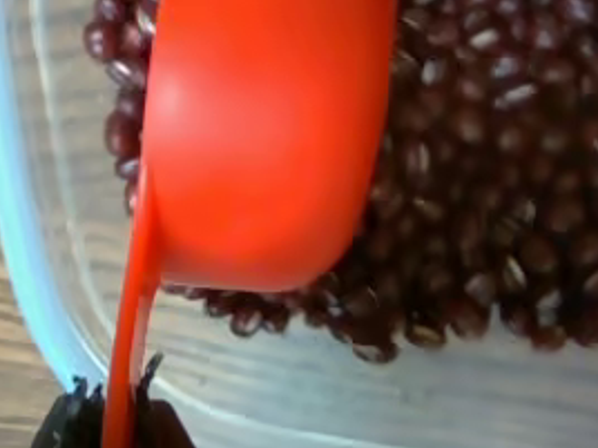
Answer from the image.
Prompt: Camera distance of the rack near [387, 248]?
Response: The camera can't see the rack from here.

